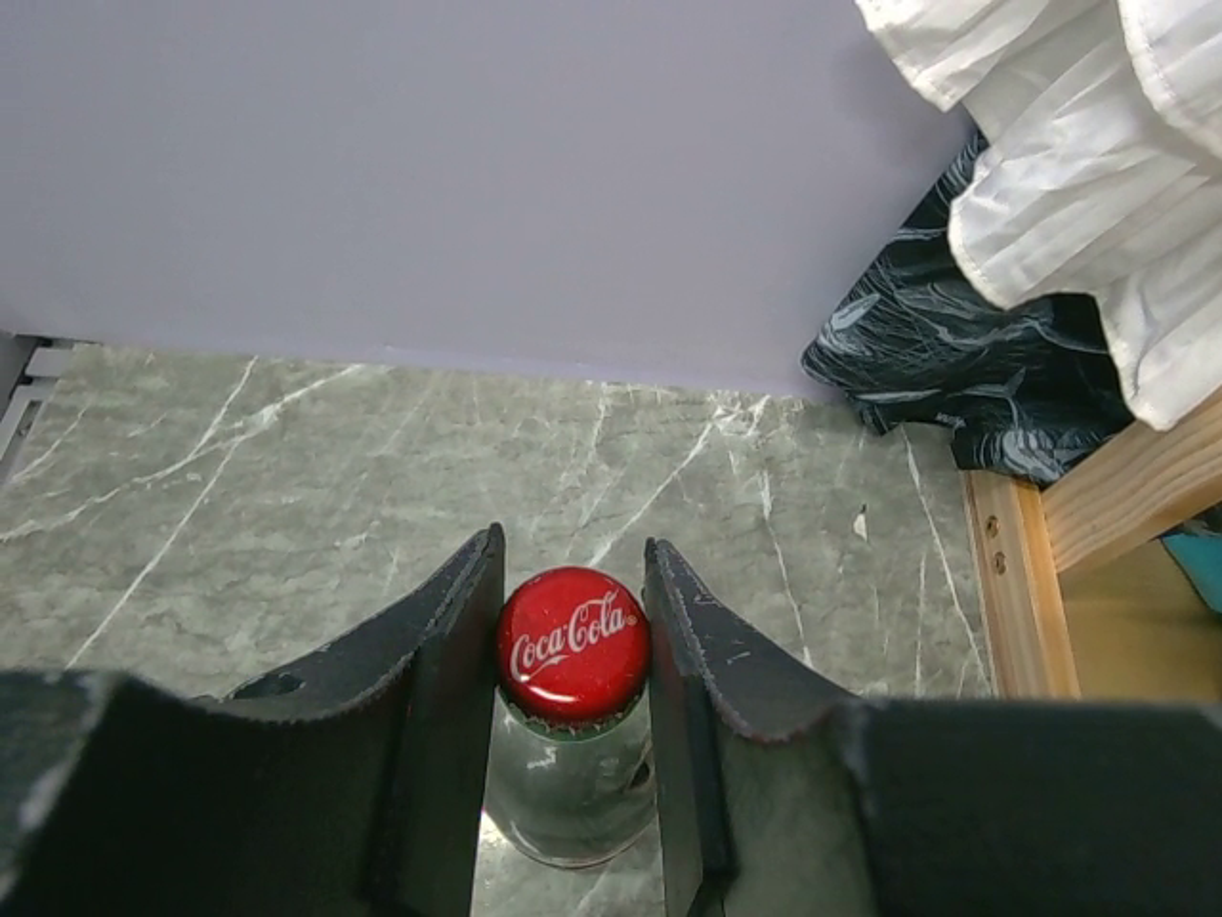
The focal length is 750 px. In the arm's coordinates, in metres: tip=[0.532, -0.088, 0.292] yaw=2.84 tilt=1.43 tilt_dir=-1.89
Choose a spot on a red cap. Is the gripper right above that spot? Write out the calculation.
Red cap: at (575, 629)
Where the gripper would land: (550, 770)
Error right in the picture ≈ -0.001 m
Error up in the picture ≈ -0.022 m (measured in the arm's xy plane; from this camera angle, the point appears above the landing spot)
Picture right, in the arm's axes = (cos(yaw), sin(yaw)) = (cos(2.84), sin(2.84)) = (-0.955, 0.297)
Picture up, in the arm's axes = (-sin(yaw), cos(yaw)) = (-0.297, -0.955)
Move = error right · picture right + error up · picture up = -0.001 · (-0.955, 0.297) + (-0.022) · (-0.297, -0.955) = (0.007, 0.021) m
Goal = tip + move = (0.532, -0.088) + (0.007, 0.021) = (0.539, -0.067) m
Distance to move = √(0.007² + 0.021²) = 0.022 m
Lined up (within 0.02 m)? 0.022 ≥ 0.02, so no
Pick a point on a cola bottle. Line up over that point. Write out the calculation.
Cola bottle: at (569, 801)
Where the gripper would land: (550, 770)
Error right in the picture ≈ 0.001 m
Error up in the picture ≈ -0.043 m
Picture right, in the arm's axes = (cos(yaw), sin(yaw)) = (cos(2.84), sin(2.84)) = (-0.955, 0.297)
Picture up, in the arm's axes = (-sin(yaw), cos(yaw)) = (-0.297, -0.955)
Move = error right · picture right + error up · picture up = 0.001 · (-0.955, 0.297) + (-0.043) · (-0.297, -0.955) = (0.012, 0.041) m
Goal = tip + move = (0.532, -0.088) + (0.012, 0.041) = (0.544, -0.047) m
Distance to move = √(0.012² + 0.041²) = 0.043 m
Lined up to begin with (within 0.02 m)? 0.043 ≥ 0.02, so no
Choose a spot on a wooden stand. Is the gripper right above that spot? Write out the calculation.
Wooden stand: at (1093, 612)
Where the gripper would land: (550, 770)
Error right in the picture ≈ 0.308 m
Error up in the picture ≈ 0.090 m
Picture right, in the arm's axes = (cos(yaw), sin(yaw)) = (cos(2.84), sin(2.84)) = (-0.955, 0.297)
Picture up, in the arm's axes = (-sin(yaw), cos(yaw)) = (-0.297, -0.955)
Move = error right · picture right + error up · picture up = 0.308 · (-0.955, 0.297) + 0.090 · (-0.297, -0.955) = (-0.321, 0.006) m
Goal = tip + move = (0.532, -0.088) + (-0.321, 0.006) = (0.211, -0.082) m
Distance to move = √((-0.321)² + 0.006²) = 0.321 m
Lined up (within 0.02 m)? 0.321 ≥ 0.02, so no
